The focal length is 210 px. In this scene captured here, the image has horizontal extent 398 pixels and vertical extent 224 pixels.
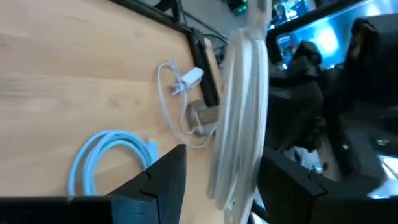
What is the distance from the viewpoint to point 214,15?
3615 mm

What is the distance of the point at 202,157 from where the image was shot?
52.7cm

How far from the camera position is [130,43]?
0.412 m

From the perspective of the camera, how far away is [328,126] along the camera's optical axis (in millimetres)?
168

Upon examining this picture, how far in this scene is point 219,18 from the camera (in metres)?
3.825

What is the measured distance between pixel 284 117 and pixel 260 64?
10.0 cm

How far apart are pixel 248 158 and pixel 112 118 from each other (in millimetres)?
286

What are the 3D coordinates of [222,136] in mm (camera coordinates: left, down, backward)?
(-10, 11, -92)

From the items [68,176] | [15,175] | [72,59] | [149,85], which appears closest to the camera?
[15,175]

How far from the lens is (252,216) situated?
649 millimetres

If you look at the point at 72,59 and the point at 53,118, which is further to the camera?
the point at 72,59

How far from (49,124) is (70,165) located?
0.056 meters

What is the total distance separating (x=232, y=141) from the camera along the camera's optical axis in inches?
3.63

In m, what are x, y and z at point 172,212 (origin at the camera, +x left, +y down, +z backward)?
(0.010, 0.037, -0.077)

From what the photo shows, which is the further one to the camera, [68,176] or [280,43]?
[280,43]

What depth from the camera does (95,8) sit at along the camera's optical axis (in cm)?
35.7

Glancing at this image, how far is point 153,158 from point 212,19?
11.553 ft
